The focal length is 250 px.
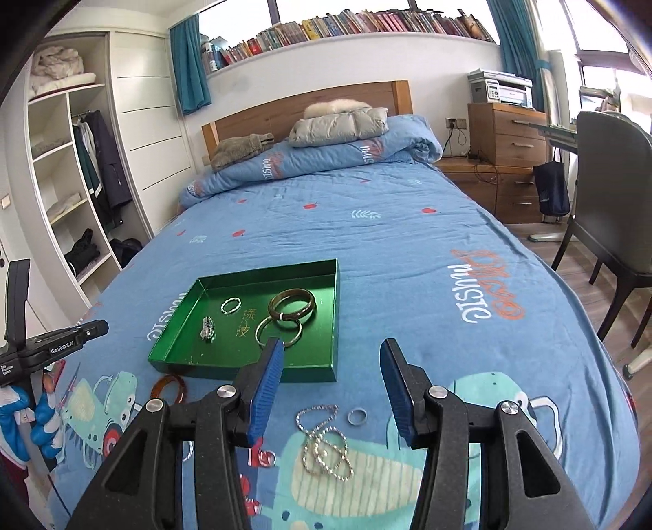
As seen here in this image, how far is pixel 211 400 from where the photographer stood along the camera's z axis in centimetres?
6.7

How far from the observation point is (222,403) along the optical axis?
67 mm

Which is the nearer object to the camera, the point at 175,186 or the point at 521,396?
the point at 521,396

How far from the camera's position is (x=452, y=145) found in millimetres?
1509

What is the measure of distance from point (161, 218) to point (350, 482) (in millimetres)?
1849

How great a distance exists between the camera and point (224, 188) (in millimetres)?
1331

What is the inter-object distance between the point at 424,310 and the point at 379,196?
55.3 cm

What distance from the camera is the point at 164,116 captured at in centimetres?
132.1

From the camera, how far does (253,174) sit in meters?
1.276

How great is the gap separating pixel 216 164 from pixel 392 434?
5.078 feet

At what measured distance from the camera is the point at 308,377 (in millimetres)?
278

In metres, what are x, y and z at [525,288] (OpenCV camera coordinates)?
(0.330, 0.017, 0.334)

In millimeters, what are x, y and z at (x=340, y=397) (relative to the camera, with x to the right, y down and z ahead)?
(9, 135, 264)

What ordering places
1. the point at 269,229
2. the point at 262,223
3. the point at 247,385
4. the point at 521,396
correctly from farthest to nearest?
the point at 262,223 → the point at 269,229 → the point at 521,396 → the point at 247,385

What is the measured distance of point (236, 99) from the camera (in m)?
1.450

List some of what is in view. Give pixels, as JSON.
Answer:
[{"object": "beaded silver chain", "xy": [326, 449]}, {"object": "small plain ring", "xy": [356, 417]}]

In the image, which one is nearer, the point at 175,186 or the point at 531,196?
the point at 531,196

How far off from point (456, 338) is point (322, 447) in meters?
0.210
